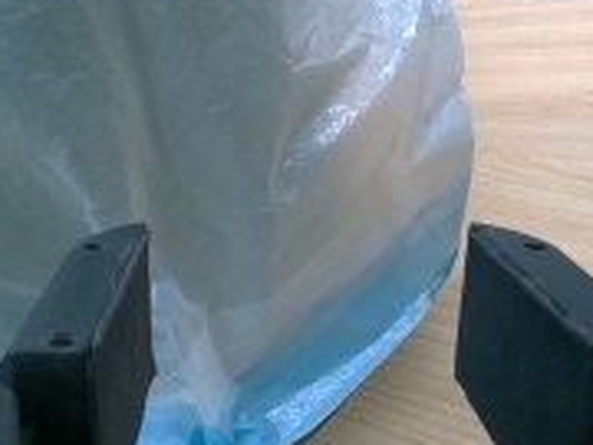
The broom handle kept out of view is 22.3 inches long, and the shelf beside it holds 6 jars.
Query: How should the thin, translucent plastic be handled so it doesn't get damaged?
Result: Grip it gently to avoid tearing
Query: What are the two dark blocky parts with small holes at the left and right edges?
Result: The gripper's fingers
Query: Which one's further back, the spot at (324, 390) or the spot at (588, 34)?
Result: the spot at (588, 34)
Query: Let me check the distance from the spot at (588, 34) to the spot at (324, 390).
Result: roughly 358 mm
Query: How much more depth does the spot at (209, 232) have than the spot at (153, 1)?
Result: roughly 25 mm
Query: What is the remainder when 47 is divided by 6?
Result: The remainder is 5.
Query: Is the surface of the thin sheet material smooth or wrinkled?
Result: Wrinkled
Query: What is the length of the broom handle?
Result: The broom handle is 22.3 inches long.
